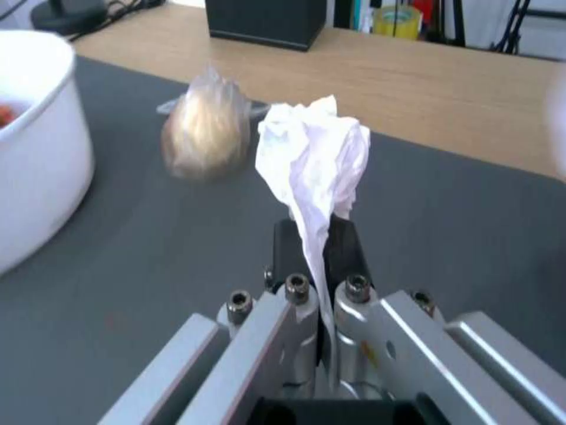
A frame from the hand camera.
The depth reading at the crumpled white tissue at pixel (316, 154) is 0.119 m.
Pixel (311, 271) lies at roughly 0.105 m from the camera.
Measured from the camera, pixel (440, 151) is 0.338 m away.
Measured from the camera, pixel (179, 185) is 0.325 m away.
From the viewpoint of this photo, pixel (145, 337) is 0.230 m away.
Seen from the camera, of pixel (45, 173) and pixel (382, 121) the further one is pixel (382, 121).
